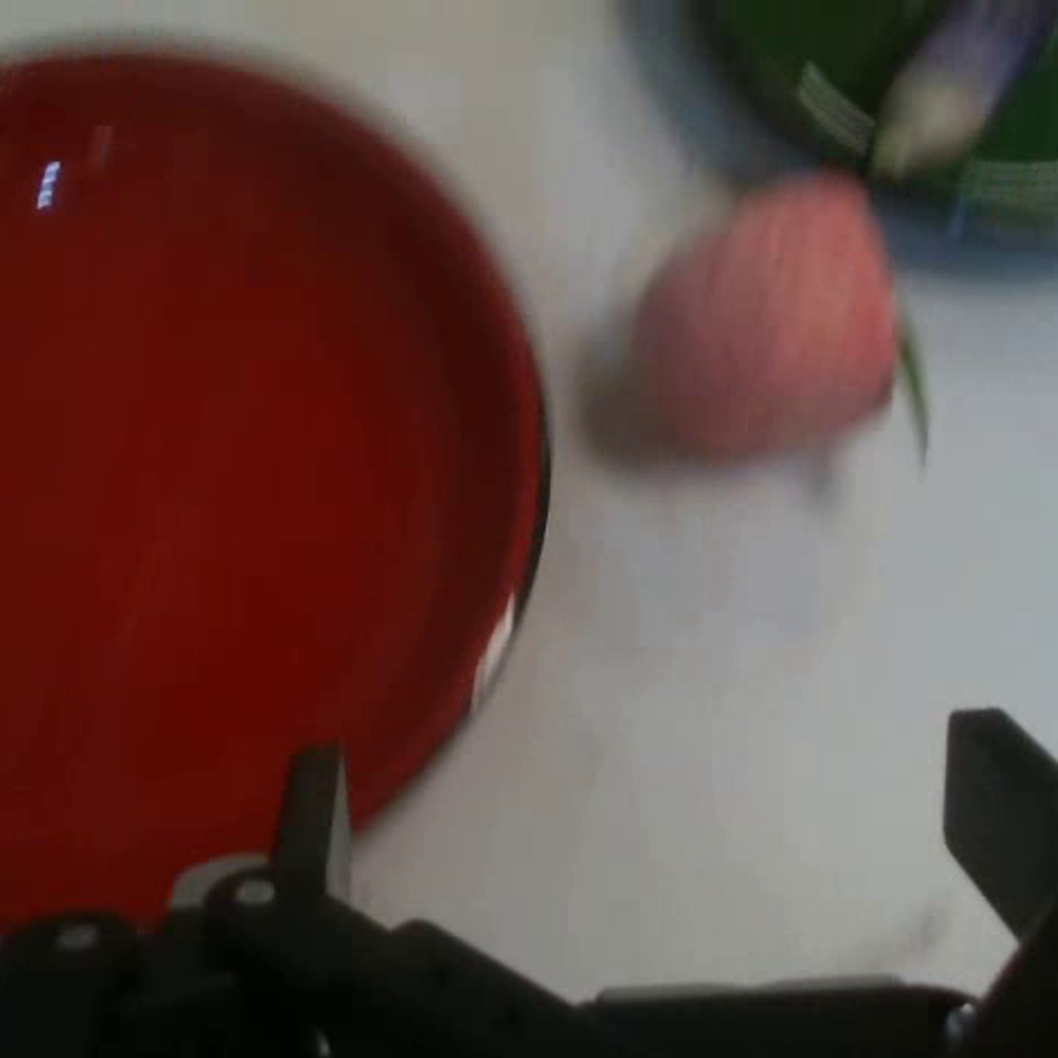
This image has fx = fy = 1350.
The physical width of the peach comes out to 68 mm.
